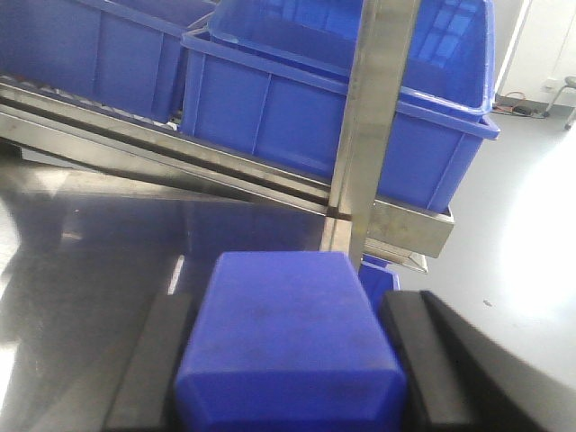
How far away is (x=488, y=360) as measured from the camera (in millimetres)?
79

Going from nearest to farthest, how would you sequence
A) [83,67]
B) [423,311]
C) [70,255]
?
[423,311], [70,255], [83,67]

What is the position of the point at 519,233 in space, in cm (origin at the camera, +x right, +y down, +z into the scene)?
(111.3, 15.4, 216.0)

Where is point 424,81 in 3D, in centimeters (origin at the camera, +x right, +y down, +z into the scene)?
(26.8, -23.7, 88.3)

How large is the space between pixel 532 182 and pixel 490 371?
3.03 meters

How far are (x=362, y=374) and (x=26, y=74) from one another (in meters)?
0.83

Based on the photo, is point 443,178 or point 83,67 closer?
point 443,178

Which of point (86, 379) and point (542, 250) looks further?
point (542, 250)

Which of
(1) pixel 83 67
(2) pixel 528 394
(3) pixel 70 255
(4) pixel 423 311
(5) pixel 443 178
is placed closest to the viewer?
(2) pixel 528 394

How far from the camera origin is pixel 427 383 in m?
0.08

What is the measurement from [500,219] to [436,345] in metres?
2.42

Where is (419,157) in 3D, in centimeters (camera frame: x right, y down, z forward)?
(19.3, -6.4, 65.4)

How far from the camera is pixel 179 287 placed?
0.46m

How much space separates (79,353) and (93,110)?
42.7 cm

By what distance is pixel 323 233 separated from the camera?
590 millimetres

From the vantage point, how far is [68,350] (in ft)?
1.22

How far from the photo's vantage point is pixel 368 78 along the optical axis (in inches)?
21.59

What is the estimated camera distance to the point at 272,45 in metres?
0.92

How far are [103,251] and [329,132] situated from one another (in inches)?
13.77

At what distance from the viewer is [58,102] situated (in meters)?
0.68

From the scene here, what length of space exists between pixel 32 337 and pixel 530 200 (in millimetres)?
2649

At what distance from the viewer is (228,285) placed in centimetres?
10.6
